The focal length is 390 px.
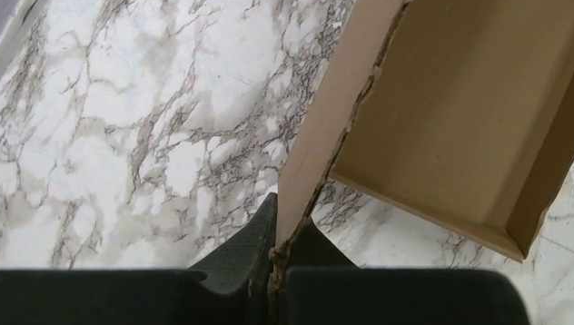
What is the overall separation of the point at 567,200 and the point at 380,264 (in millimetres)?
163

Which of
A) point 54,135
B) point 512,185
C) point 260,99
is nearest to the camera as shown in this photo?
point 512,185

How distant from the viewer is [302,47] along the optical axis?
372 mm

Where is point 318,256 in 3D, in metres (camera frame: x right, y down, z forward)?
(0.007, 0.021, 0.088)

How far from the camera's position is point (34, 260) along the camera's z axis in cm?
43.0

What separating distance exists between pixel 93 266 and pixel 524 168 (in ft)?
1.38

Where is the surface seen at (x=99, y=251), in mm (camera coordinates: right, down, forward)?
(-191, 90, 412)

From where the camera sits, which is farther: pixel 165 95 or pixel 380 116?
pixel 165 95

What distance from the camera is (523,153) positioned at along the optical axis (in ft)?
1.05

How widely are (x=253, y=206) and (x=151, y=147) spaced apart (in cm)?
12.4

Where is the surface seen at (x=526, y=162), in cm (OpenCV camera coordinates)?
(20.1, 0.0, 31.9)

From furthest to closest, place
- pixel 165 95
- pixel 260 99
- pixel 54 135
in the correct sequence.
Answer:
1. pixel 54 135
2. pixel 165 95
3. pixel 260 99

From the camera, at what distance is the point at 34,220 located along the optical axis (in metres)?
0.43

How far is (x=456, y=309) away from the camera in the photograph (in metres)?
0.03

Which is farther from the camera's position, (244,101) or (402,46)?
(244,101)

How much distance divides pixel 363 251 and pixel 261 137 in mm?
141

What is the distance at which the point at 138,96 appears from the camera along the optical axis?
0.41 m

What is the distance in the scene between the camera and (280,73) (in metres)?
0.38

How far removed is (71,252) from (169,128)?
168 mm

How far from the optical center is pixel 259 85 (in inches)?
14.97

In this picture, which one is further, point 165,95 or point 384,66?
point 165,95

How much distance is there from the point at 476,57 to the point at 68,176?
42.0 centimetres

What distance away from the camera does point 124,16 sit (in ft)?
1.38
